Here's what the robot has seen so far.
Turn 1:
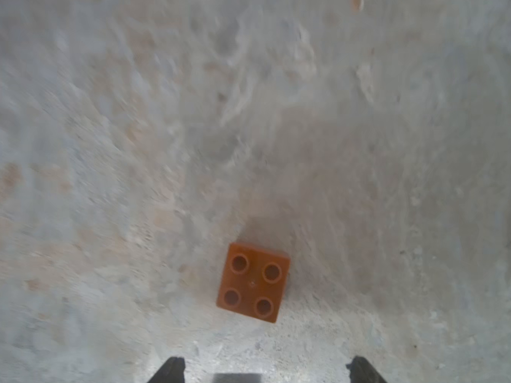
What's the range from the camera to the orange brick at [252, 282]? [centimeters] 13.0 cm
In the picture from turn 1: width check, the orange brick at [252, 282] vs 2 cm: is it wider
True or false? True
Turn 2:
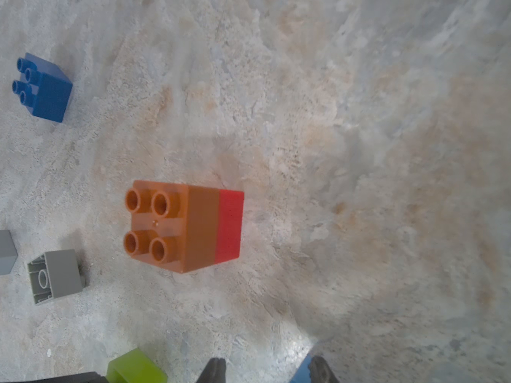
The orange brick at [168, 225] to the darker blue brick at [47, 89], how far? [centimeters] 18.2 cm
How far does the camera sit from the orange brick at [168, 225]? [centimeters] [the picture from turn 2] 10.0 cm
